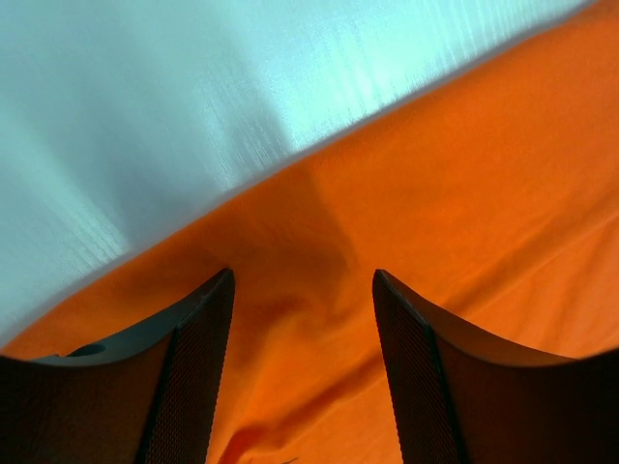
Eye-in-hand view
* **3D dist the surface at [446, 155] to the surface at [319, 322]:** 3.6 in
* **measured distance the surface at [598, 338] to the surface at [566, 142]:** 6.1 in
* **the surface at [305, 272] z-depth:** 6.2 in
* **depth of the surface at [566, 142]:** 7.1 in
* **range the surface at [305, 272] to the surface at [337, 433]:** 4.1 in
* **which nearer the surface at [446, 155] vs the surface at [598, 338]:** the surface at [446, 155]
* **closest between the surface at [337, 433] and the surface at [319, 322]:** the surface at [319, 322]
